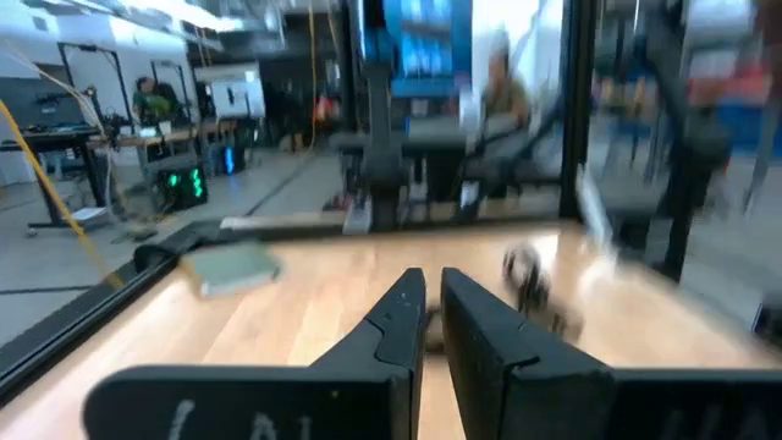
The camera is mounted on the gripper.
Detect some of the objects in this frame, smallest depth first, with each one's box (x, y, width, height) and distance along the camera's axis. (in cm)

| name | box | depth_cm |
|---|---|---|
| wooden workbench | [0, 225, 782, 215] | 44.8 |
| green book | [182, 242, 99, 55] | 63.3 |
| blue monitor | [384, 0, 88, 98] | 143.4 |
| wooden workbench | [88, 121, 148, 28] | 494.4 |
| whiteboard | [210, 78, 55, 41] | 552.9 |

